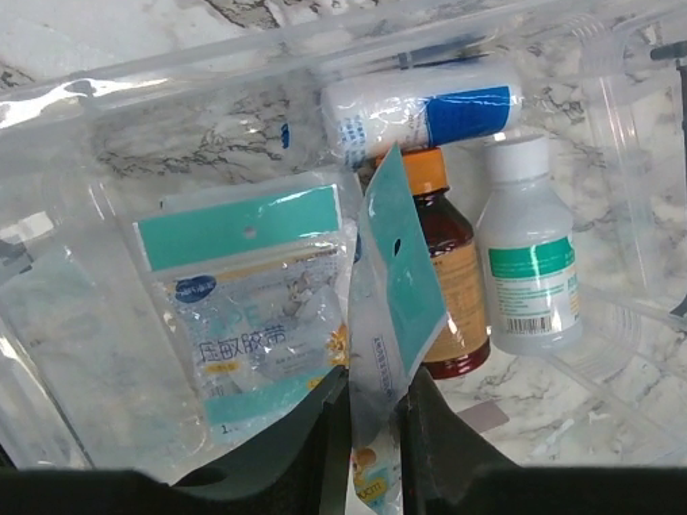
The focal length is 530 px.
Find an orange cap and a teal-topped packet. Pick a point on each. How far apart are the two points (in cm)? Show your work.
Orange cap: pixel (426, 168), depth ≈ 21.6 cm
Teal-topped packet: pixel (395, 296), depth ≈ 13.1 cm
Difference across the image ≈ 5.6 cm
Depth difference = 21.6 - 13.1 = 8.5 cm
Straight-line distance = √(difference across the image² + depth difference²) = √(5.6² + 8.5²) = 10.2 cm
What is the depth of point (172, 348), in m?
0.239
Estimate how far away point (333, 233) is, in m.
0.225
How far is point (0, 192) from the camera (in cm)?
20.1
